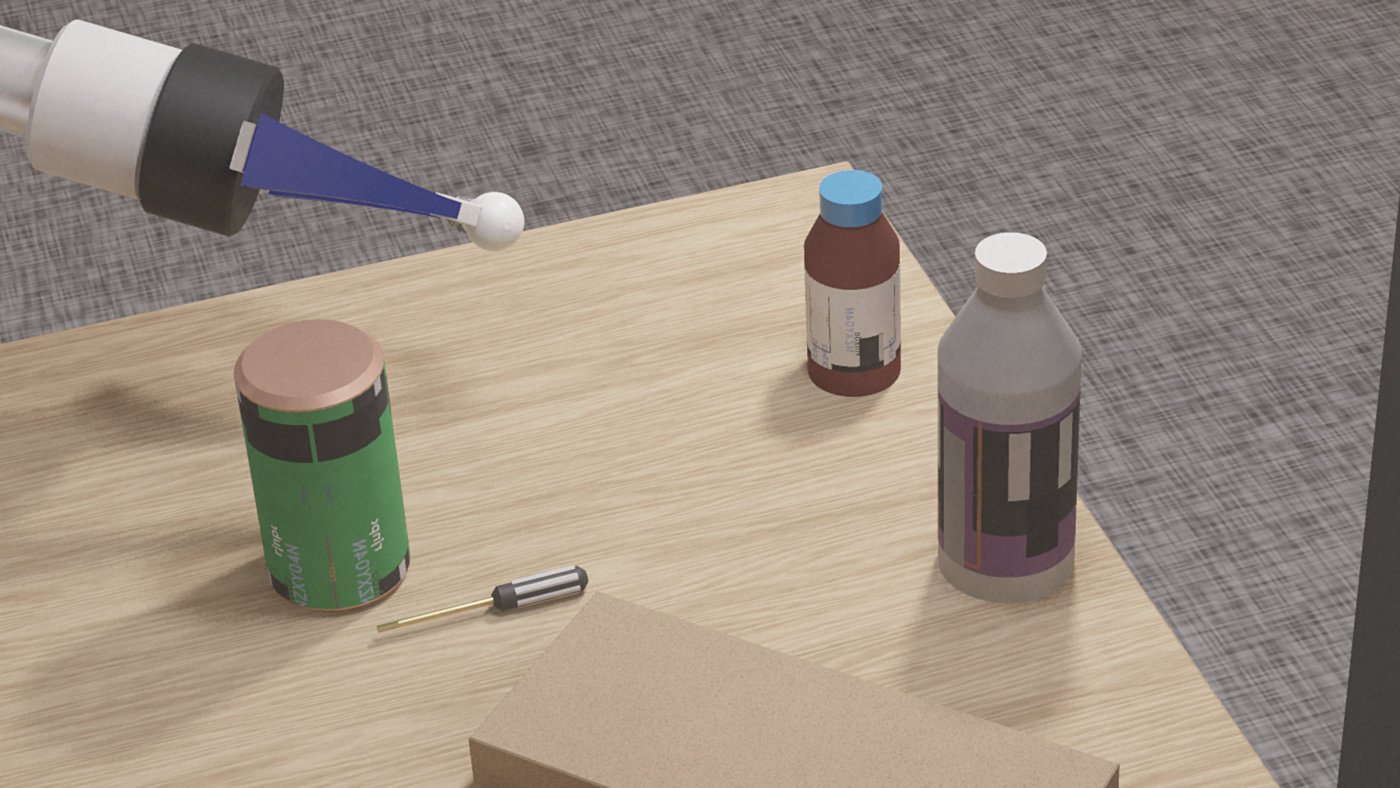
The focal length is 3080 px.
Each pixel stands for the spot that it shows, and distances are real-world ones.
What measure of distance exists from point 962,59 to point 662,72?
29.2 cm

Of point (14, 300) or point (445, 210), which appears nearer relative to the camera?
point (445, 210)

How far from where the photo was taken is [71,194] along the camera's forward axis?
113.27 inches

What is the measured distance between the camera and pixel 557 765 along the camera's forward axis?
1275 millimetres

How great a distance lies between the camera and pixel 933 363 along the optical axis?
153.2 centimetres

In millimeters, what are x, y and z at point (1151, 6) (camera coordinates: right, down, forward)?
(449, -385, 3063)

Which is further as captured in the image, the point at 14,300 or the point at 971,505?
the point at 14,300

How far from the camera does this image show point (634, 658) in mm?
1326

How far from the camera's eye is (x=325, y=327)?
1.369m

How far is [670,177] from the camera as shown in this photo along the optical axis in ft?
9.358

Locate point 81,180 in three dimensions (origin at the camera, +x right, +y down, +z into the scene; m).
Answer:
(-0.289, -0.100, 1.439)

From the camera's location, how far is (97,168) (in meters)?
1.423

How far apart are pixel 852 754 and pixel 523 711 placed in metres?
0.142

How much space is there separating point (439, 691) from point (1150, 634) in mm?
315

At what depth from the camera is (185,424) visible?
4.990ft

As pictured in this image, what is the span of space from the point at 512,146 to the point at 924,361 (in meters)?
1.421

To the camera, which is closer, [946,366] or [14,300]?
[946,366]

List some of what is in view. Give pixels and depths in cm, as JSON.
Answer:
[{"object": "bottle", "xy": [852, 289], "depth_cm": 147.5}, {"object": "screwdriver", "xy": [512, 595], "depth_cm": 138.9}]
